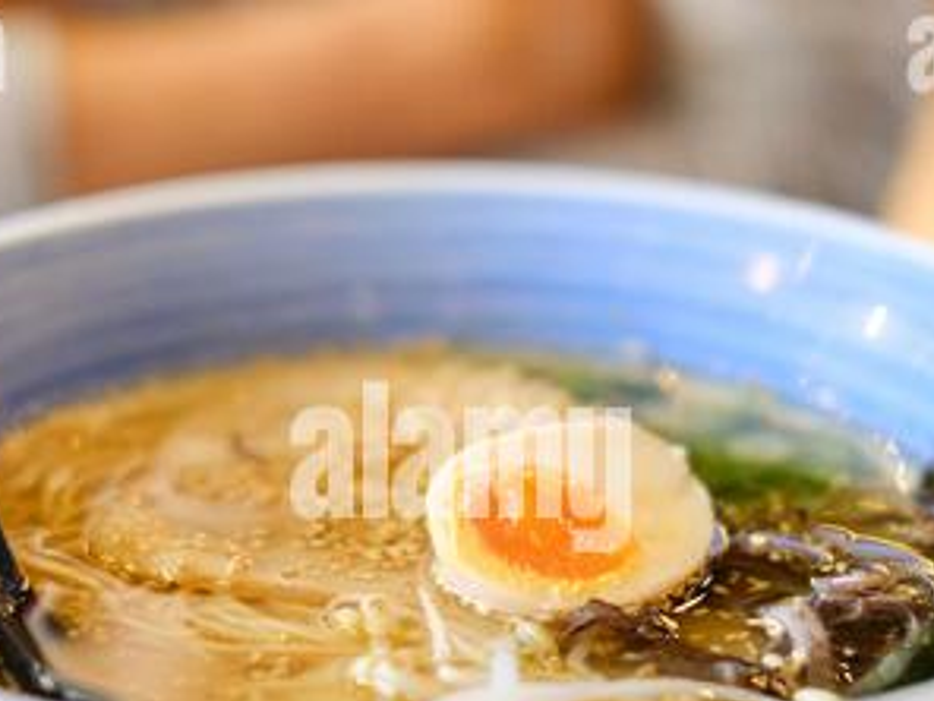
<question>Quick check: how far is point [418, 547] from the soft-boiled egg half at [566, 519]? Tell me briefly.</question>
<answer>~3 centimeters</answer>
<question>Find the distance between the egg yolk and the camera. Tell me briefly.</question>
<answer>44 centimeters from the camera.</answer>
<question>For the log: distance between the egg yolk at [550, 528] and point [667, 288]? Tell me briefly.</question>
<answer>About 9 centimeters, straight-line.</answer>
